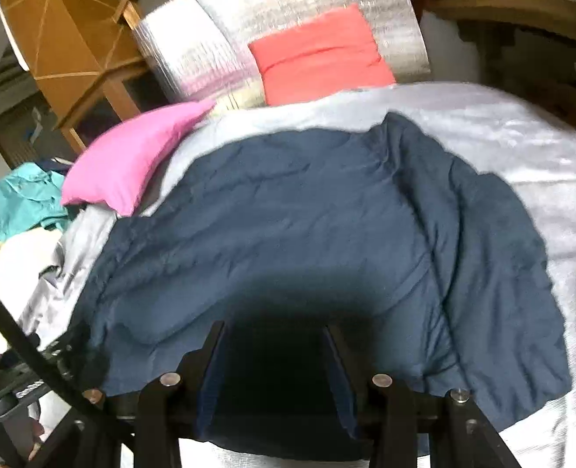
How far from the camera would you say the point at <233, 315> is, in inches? Roughly 5.9 in
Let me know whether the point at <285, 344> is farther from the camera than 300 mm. No
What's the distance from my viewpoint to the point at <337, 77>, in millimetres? Roughly 664 mm
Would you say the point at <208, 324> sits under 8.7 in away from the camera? Yes
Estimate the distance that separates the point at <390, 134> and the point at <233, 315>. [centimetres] Roughly 22.0 cm
